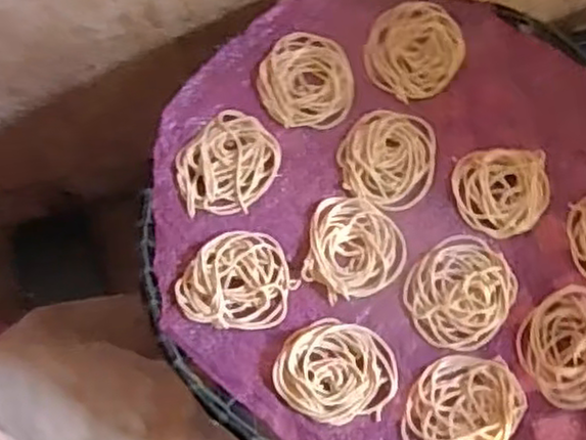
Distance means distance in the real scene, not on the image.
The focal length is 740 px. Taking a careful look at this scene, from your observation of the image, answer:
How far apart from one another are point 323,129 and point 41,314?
334mm

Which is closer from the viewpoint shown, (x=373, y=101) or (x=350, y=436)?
(x=350, y=436)

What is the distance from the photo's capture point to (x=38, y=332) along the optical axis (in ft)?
2.057

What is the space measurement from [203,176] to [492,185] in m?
0.198

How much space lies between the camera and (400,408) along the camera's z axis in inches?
17.66

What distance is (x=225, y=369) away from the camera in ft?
1.502

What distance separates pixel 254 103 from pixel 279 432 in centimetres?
22.7

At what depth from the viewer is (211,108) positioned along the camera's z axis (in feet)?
1.723

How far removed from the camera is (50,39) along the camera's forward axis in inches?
22.01

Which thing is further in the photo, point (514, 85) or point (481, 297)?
point (514, 85)

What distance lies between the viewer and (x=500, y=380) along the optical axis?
0.450m

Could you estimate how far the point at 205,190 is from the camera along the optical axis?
50.1 centimetres

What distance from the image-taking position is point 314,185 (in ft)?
1.667

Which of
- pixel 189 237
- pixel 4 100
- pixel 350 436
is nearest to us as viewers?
pixel 350 436

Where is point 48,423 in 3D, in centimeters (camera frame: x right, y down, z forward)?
(-16.7, 13.9, 51.7)

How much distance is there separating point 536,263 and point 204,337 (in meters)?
0.223

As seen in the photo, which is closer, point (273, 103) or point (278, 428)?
point (278, 428)

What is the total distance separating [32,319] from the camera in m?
0.678

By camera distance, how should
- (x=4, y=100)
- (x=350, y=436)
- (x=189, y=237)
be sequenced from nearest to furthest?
(x=350, y=436)
(x=189, y=237)
(x=4, y=100)

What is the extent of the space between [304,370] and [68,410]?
17.8 centimetres

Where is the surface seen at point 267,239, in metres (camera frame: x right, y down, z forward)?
(-0.017, 0.013, 0.491)

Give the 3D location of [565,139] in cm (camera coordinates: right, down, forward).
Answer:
(19.4, -5.7, 51.7)

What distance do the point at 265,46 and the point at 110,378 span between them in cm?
26.3
